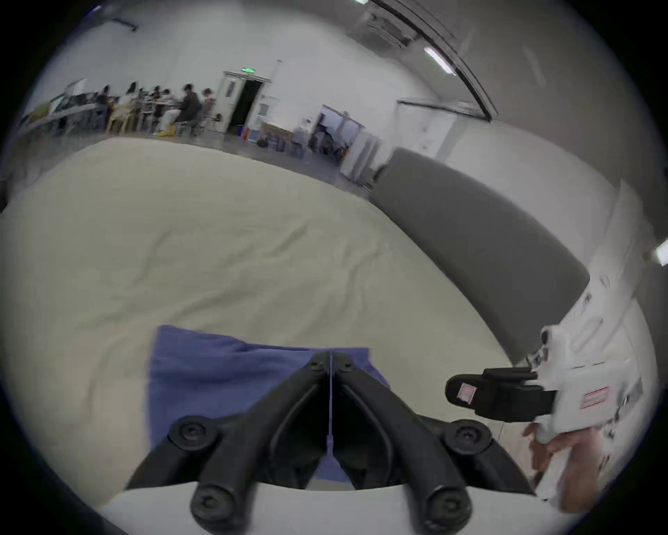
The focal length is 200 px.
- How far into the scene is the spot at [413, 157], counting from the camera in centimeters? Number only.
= 112.8
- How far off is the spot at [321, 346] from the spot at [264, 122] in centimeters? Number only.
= 708.0
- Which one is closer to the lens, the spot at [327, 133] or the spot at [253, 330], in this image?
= spot at [253, 330]
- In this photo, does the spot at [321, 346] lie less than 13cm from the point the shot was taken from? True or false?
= False
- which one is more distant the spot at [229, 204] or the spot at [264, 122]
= spot at [264, 122]
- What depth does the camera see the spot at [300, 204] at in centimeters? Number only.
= 71.9
